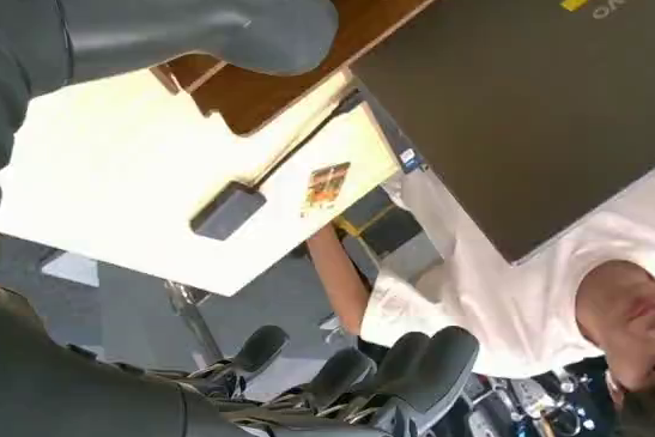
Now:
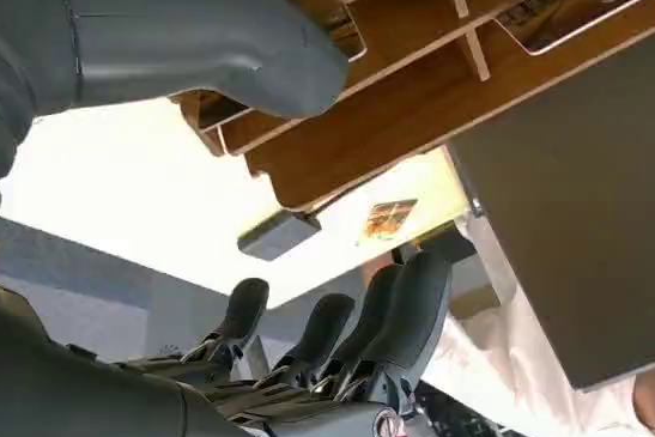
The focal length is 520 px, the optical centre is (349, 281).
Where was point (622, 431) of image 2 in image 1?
[572, 352]
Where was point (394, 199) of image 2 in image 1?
[329, 164]
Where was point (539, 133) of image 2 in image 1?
[444, 67]
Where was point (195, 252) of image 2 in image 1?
[151, 239]
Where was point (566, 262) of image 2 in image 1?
[485, 165]
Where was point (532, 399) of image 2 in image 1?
[487, 337]
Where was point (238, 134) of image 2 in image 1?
[188, 73]
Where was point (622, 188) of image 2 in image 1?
[519, 97]
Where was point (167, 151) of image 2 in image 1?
[113, 132]
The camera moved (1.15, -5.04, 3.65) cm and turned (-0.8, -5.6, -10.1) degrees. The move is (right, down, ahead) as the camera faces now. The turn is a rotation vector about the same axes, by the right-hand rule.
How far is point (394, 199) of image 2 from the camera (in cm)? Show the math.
Match in image 1: (329, 164)
Lens distortion: small
Corrected for the turn = (329, 164) rotated by (0.8, 5.6, 10.1) degrees = (401, 159)
Disparity in y = 159 - 199 = -40 px
Pixels from centre = 159 - 281 = -122 px
Depth = (focal length * move down - pixels from centre * move ahead) / disparity = (520 * (-5.04) - (-122) * 3.65) / (-40) = (-2620.8 - (-445.3)) / (-40) = -2175.5 / (-40) = 54.4 cm
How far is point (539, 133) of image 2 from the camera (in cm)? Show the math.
Match in image 1: (444, 67)
Lens distortion: small
Corrected for the turn = (444, 67) rotated by (0.8, 5.6, 10.1) degrees = (536, 78)
Disparity in y = 78 - 133 = -55 px
Pixels from centre = 78 - 281 = -203 px
Depth = (focal length * move down - pixels from centre * move ahead) / disparity = (520 * (-5.04) - (-203) * 3.65) / (-55) = (-2620.8 - (-740.95)) / (-55) = -1879.85 / (-55) = 34.2 cm
